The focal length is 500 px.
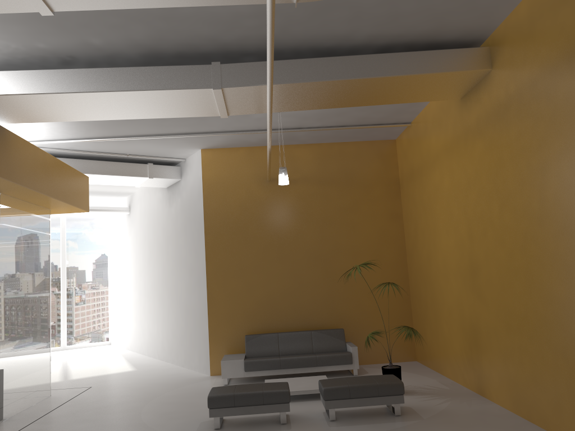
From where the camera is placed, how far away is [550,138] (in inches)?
192

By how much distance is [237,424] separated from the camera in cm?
619

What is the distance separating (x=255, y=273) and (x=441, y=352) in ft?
12.3

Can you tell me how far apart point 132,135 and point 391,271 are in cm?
562

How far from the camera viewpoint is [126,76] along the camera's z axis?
228 inches

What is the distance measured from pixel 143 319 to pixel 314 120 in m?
7.70

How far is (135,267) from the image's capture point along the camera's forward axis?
14085mm

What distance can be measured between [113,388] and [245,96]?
6.01 metres

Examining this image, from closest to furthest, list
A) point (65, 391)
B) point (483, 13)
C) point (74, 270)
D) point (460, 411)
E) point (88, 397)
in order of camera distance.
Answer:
point (483, 13), point (460, 411), point (88, 397), point (65, 391), point (74, 270)

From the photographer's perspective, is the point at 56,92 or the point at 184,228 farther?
the point at 184,228

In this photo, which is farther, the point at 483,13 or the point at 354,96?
the point at 354,96

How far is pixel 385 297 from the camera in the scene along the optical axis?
32.6 ft

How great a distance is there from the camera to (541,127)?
5011mm

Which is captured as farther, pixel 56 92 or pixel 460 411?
pixel 460 411

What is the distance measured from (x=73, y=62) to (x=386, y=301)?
698 centimetres

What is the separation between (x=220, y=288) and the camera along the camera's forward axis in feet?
32.2

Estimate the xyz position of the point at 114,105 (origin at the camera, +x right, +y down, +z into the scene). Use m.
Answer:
(-2.16, -1.37, 6.21)

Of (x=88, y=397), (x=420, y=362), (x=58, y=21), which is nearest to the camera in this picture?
(x=58, y=21)

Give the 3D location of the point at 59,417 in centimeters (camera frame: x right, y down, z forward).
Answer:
(-325, 288, 709)

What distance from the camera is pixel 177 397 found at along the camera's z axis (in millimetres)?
7954

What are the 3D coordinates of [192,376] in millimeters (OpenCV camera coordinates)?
(-1854, 3133, 9698)

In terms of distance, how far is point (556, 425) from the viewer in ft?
16.6

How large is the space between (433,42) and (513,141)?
157cm
